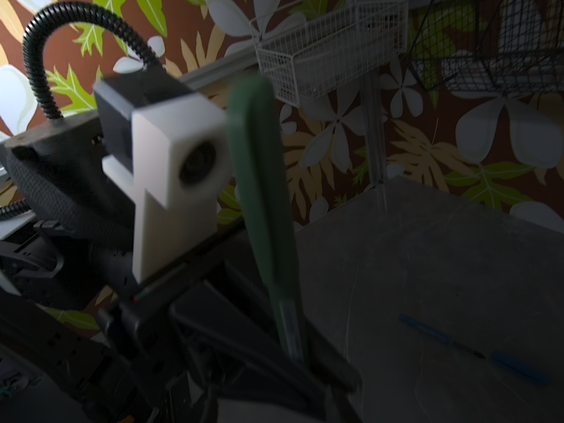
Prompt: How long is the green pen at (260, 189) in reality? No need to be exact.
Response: 10 centimeters

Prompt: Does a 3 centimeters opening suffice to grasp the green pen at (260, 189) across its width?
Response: yep

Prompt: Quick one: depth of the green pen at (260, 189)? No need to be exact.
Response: 7 centimeters

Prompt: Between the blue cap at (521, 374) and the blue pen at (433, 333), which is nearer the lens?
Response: the blue cap

